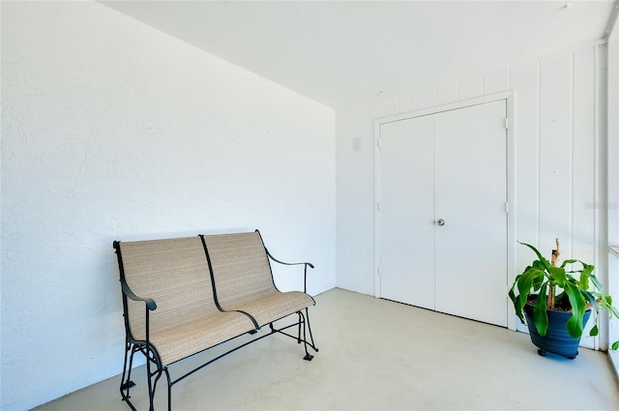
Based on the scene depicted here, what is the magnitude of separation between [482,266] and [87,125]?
3537 mm

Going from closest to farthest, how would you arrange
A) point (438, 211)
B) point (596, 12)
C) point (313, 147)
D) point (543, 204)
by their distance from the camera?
point (596, 12)
point (543, 204)
point (438, 211)
point (313, 147)

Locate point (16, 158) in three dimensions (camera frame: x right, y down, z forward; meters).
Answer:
(-1.67, -0.27, 1.63)

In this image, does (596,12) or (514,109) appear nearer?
(596,12)

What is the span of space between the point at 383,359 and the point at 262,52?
273 cm

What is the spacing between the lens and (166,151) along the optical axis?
2.29m

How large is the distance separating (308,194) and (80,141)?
91.2 inches

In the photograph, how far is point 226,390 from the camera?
72.4 inches

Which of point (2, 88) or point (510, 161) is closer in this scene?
point (2, 88)

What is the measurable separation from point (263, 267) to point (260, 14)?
198 centimetres

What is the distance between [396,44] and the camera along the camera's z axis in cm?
239

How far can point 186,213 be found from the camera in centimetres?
240

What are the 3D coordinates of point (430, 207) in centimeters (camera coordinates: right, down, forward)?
(136, 2, 319)

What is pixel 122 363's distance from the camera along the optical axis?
2027 mm

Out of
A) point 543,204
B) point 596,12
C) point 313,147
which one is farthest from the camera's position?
point 313,147

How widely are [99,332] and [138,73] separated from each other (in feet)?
6.09

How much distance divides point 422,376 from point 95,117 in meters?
2.83

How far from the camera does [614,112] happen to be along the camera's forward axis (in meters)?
2.22

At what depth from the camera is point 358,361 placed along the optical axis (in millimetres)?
2160

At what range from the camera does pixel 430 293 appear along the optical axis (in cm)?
321

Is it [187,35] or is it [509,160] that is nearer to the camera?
[187,35]

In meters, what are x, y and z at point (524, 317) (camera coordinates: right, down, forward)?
(1.89, 0.98, 2.50)

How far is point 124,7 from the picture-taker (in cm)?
195
